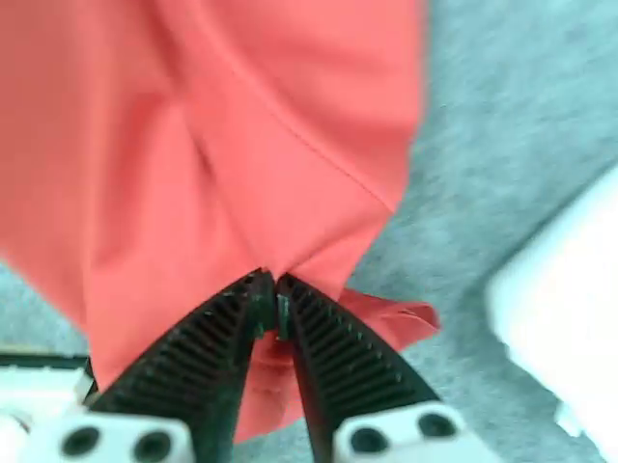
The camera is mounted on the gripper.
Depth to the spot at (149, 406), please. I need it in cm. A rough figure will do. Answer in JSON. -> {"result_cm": 8}
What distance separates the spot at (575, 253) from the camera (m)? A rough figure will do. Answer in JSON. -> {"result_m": 0.18}
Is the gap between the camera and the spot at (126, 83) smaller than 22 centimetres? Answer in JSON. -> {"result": true}
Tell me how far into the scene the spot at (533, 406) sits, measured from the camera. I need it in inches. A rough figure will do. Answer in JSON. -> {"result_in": 9}
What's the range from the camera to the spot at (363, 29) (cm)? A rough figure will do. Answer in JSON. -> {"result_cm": 15}
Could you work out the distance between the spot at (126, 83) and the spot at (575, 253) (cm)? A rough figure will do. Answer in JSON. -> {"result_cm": 18}
